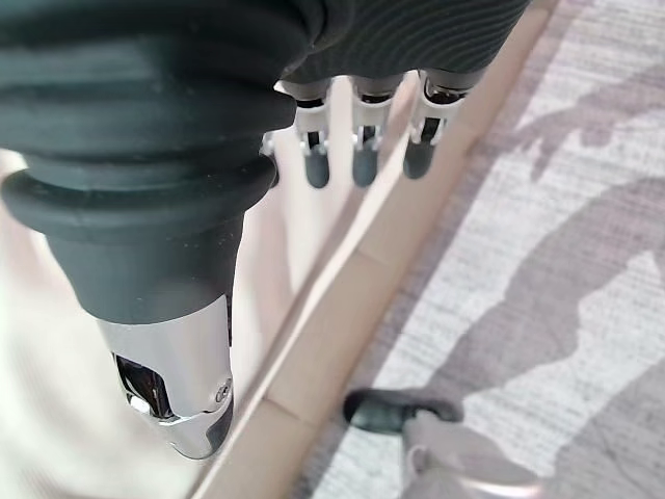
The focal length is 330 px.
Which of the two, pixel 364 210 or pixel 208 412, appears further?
pixel 364 210

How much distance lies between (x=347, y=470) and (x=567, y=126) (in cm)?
70.9

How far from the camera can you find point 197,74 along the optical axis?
4.7 cm

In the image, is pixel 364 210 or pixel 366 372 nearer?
pixel 364 210

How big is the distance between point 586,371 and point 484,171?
0.363 meters

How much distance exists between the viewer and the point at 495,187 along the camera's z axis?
1.917 ft

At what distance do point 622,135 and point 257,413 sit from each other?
2.374 feet

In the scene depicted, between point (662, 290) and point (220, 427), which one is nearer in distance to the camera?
point (220, 427)

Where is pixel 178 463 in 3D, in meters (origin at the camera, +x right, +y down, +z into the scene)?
(-0.133, 0.189, 0.315)

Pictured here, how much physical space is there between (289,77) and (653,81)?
0.787m

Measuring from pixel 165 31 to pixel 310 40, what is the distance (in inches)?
1.16

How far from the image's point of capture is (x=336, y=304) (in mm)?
392

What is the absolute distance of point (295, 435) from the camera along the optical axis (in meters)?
0.375

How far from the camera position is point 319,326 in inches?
15.28

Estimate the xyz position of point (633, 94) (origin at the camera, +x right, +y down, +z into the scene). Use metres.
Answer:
(0.549, -0.298, 0.560)

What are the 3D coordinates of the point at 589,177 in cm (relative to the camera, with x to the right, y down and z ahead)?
(45.7, -14.8, 55.0)

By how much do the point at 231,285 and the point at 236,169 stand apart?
0.98 inches

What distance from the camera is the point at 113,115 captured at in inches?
1.75

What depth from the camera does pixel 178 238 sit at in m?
0.055

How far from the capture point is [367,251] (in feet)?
1.314

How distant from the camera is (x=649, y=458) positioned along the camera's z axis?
18.45 inches

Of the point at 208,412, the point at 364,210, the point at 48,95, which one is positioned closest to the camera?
the point at 48,95

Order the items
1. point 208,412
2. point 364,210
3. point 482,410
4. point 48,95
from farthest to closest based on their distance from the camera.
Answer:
point 482,410, point 364,210, point 208,412, point 48,95
